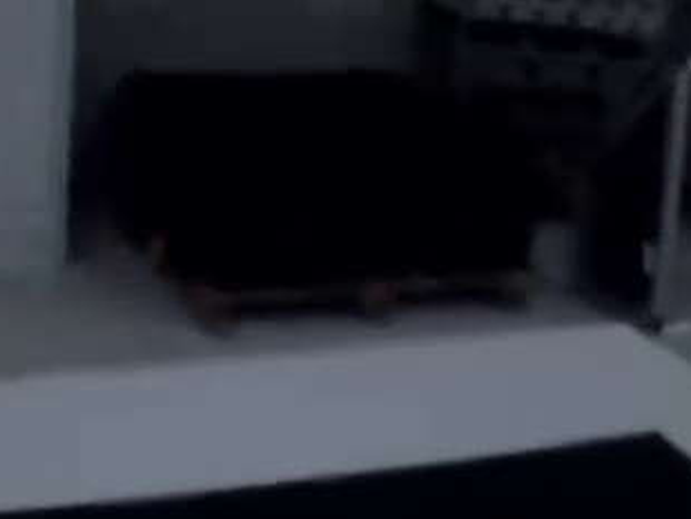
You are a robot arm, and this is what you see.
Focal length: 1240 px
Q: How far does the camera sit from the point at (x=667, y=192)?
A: 341 centimeters
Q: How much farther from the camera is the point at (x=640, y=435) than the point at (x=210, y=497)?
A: 18 centimeters
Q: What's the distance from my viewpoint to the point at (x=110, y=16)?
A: 381 centimeters
